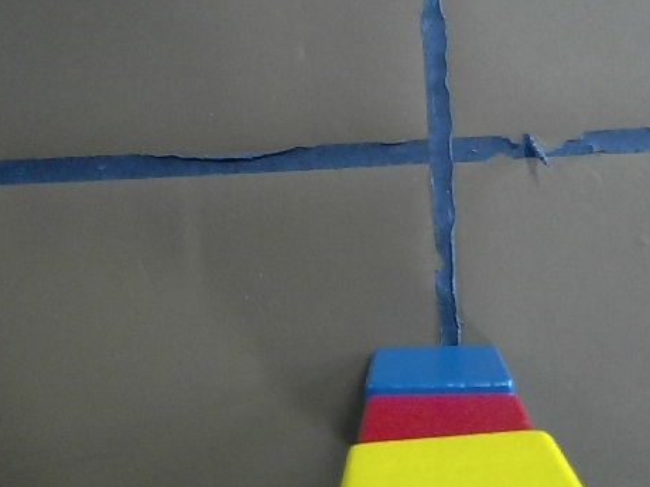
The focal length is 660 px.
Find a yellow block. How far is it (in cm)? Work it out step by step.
Position in the image: (512, 475)
Edge pixels: (345, 474), (574, 474)
Size in the image = 574 − 345 = 229 px
Real size ≈ 5.0 cm
Depth = focal length × real size ÷ size in the image = 660 × 5.0 ÷ 229 = 14.4 cm
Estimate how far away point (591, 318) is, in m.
0.27
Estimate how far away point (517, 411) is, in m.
0.19
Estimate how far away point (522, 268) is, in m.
0.27
